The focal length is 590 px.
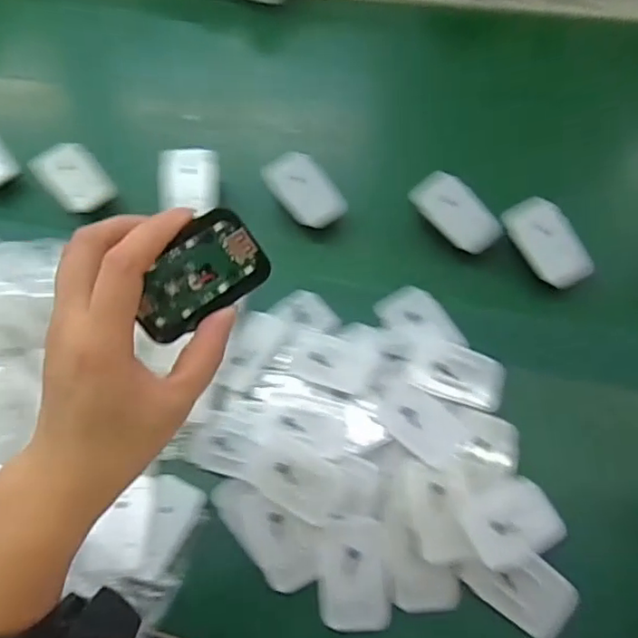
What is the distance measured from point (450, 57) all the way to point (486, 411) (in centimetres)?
50.0

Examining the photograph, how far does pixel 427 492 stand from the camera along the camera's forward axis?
0.411 metres

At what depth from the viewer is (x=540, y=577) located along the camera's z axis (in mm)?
389

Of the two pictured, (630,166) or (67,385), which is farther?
(630,166)

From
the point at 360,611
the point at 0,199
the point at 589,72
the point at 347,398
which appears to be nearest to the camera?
the point at 360,611

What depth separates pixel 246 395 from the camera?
47.0 cm

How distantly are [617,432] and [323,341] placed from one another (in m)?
0.242

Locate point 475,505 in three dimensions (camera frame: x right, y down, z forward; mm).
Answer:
(109, 129, 407)

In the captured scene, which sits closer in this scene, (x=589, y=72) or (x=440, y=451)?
(x=440, y=451)

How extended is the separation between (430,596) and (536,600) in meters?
0.069

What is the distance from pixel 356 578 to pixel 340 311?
20.8 cm

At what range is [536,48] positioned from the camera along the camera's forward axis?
0.726 meters

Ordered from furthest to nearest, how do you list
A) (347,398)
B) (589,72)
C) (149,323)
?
(589,72), (347,398), (149,323)

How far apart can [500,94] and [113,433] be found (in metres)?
0.689

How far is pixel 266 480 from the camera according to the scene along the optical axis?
16.74 inches

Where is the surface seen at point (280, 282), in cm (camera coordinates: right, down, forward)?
(-3.4, -3.3, 52.3)

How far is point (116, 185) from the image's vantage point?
1108 mm

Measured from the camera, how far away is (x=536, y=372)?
48.9 cm

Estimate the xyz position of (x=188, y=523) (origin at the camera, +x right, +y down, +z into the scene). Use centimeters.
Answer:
(-9.5, 14.8, 42.4)

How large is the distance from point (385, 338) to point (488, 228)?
13.4cm

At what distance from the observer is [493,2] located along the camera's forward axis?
2.305ft

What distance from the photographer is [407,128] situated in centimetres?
78.5

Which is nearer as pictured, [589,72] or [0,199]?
[0,199]
